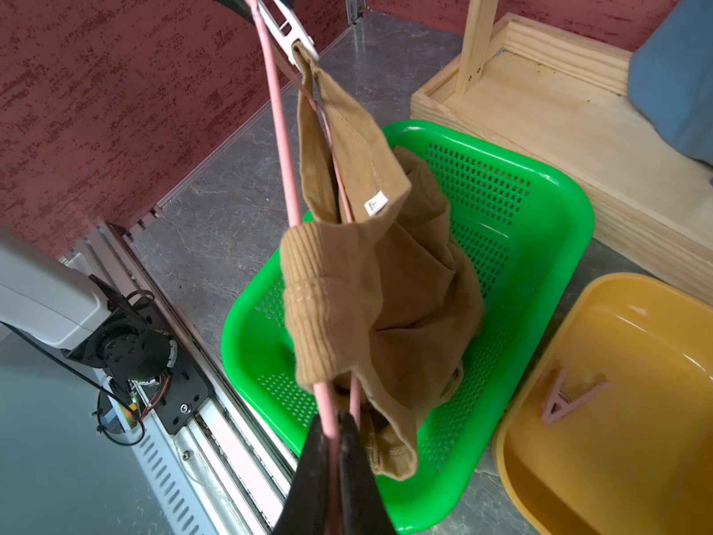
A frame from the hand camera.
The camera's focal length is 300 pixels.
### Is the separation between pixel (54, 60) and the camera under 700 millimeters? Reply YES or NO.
YES.

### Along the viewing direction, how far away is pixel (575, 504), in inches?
12.2 inches.

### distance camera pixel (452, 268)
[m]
0.372 meters.

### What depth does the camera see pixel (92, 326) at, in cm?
26.6 centimeters.

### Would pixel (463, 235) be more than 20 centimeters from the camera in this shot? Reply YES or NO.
YES.

